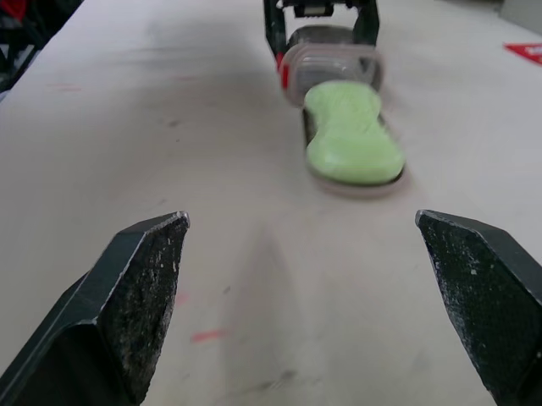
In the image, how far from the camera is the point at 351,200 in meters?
0.193

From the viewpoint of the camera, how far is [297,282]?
14.9cm

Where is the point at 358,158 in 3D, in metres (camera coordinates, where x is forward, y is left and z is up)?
(0.181, -0.048, 0.025)

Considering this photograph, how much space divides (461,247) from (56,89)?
0.338m

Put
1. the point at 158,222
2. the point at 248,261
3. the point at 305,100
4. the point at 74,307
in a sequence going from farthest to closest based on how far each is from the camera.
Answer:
the point at 305,100
the point at 248,261
the point at 158,222
the point at 74,307

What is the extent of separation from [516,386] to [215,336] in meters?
0.097

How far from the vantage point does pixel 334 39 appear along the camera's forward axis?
0.814ft

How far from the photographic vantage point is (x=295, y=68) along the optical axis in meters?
0.235

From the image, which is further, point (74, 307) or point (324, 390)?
point (324, 390)

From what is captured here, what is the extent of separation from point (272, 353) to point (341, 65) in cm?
19.8

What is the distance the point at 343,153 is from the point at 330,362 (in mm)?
107

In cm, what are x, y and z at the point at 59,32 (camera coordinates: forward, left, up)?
(40.2, 25.8, 20.9)

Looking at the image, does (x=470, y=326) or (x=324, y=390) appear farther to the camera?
(x=324, y=390)

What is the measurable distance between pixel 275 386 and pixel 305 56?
207 mm

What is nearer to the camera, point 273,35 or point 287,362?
point 287,362

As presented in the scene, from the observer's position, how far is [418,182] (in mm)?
197

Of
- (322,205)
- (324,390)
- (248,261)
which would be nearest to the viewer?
(324,390)

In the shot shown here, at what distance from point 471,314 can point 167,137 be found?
21.3 centimetres

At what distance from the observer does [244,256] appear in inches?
6.20

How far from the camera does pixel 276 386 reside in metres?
0.116

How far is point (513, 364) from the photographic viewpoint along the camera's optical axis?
0.063 metres

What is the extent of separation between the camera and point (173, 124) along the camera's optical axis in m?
0.249

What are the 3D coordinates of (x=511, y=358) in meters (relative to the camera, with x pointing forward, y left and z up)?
(0.063, -0.047, -0.030)
